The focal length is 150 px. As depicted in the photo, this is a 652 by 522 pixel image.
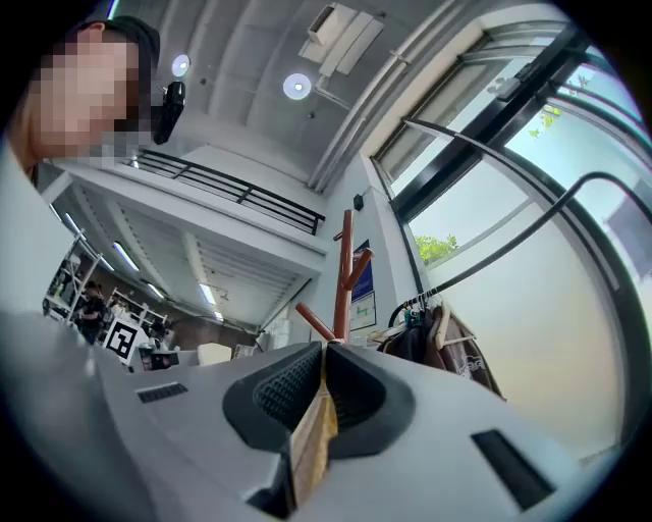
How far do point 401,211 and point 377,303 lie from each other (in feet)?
3.167

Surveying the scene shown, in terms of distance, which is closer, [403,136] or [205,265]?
[403,136]

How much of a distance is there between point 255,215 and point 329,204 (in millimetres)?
1642

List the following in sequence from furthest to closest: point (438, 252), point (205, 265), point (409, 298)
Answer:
point (205, 265)
point (438, 252)
point (409, 298)

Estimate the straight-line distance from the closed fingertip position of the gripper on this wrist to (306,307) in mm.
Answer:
164

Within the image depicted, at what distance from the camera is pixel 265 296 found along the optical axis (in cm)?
339.7

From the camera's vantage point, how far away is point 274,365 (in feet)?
0.237

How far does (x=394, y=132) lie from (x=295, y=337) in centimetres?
361.5

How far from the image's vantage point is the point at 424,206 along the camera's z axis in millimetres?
1214

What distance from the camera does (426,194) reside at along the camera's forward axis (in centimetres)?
114.3

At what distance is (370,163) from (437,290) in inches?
99.12

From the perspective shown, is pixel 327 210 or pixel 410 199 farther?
pixel 327 210

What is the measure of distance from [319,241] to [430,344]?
6.210 feet

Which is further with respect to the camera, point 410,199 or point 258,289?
point 258,289

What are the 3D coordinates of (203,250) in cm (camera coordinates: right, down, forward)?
(-214.8, -28.3, 229.1)

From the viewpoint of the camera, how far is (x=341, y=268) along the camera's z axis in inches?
14.25

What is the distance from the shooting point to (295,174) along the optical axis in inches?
133.29

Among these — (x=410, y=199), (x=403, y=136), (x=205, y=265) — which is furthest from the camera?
(x=205, y=265)

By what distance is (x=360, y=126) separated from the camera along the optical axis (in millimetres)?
2278

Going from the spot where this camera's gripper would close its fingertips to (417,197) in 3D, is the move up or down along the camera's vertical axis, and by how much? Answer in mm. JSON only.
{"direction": "up", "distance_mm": 674}

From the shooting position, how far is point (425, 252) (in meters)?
1.085

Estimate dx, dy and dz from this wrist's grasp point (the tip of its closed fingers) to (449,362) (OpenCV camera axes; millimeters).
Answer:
(306, 178, 167)

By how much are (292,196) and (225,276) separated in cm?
217.7

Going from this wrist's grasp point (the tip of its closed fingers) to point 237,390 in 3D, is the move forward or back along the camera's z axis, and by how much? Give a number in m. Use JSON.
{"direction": "back", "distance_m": 0.057}

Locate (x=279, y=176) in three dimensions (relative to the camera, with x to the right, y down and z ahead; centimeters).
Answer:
(-104.6, -204.7, 316.2)

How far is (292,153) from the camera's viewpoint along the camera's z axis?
3516 millimetres

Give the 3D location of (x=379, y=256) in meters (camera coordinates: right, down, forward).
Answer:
(0.365, -0.066, 1.006)
